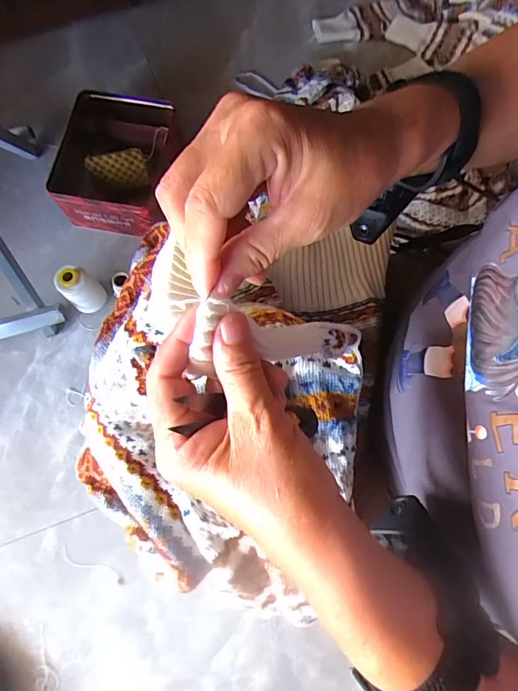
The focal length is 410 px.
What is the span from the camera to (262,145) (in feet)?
0.54

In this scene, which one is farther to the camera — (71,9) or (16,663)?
(71,9)

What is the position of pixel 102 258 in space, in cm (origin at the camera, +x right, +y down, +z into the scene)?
(-30.5, -16.9, 79.9)

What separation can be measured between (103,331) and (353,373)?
198 millimetres

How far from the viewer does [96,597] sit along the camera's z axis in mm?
661

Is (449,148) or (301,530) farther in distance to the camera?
(449,148)

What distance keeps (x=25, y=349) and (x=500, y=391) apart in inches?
29.91

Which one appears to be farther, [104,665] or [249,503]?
[104,665]

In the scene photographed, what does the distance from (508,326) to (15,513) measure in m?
0.77

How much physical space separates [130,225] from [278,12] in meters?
0.56

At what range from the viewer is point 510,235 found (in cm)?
22.1

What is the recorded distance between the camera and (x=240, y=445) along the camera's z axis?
0.610ft

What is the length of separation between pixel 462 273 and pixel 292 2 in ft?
2.87

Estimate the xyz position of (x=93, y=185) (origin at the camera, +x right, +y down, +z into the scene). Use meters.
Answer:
(-0.311, -0.301, 0.773)

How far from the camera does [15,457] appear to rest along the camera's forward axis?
0.70 m

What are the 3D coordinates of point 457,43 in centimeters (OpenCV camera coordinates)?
(41.7, -63.4, 86.4)

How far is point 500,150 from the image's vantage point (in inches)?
11.26

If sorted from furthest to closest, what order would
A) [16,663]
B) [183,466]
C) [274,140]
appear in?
1. [16,663]
2. [183,466]
3. [274,140]

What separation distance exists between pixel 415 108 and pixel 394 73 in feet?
2.70

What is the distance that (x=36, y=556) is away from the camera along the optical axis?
0.67 meters

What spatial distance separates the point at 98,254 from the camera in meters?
0.80

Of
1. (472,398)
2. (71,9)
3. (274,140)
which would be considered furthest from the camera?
(71,9)

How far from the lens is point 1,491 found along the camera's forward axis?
0.69 m
